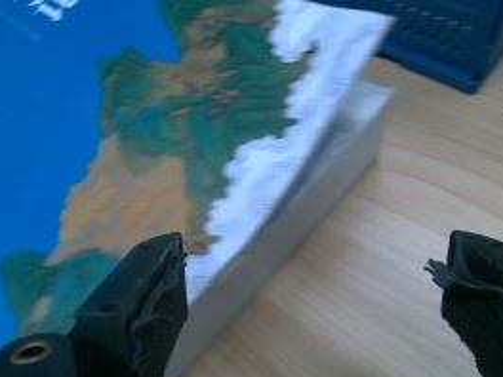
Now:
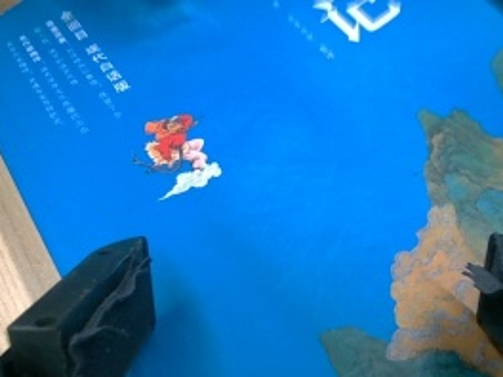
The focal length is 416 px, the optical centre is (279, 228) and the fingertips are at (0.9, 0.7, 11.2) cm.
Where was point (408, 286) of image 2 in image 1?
[76, 209]
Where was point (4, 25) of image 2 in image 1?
out of view
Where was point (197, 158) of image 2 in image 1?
out of view
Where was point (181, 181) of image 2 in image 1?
out of view
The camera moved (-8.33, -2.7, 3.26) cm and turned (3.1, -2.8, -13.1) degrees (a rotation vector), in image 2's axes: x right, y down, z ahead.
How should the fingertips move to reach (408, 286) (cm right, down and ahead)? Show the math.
In image 1: (76, 209)
Lens distortion: small
Corrected for the turn = (76, 209) rotated by (-3.1, 2.8, 13.1) degrees = (108, 189)
Disparity in x = 108 - 408 = -300 px
Pixels from centre = 108 - 279 = -171 px
Depth = (focal length * move right - pixels from centre * move ahead) / disparity = (416 * (-8.33) - (-171) * 3.26) / (-300) = (-3465.28 - (-557.46)) / (-300) = -2907.82 / (-300) = 9.7 cm
Right of the camera = (x - centre x) * depth / focal length = (408 - 279) * 9.7 / 416 = 3.0 cm
Down from the camera = (y - centre y) * depth / focal length = (286 - 228) * 9.7 / 416 = 1.4 cm
Offset = (right, down, depth) - fingertips = (3.0, 1.4, 9.7) - (0.9, 0.7, 11.2) = (2.1, 0.7, -1.5) cm
Between the fingers? maybe
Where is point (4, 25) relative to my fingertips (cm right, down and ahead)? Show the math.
In image 1: out of view, so can't triangulate
Depth by eye ~ 16.4 cm
Right of the camera ~ -11.0 cm
Down from the camera ~ -8.1 cm
Offset = (right, down, depth) - fingertips = (-11.0, -8.1, 16.4) - (0.9, 0.7, 11.2) = (-11.9, -8.8, 5.2) cm
Between the fingers? no
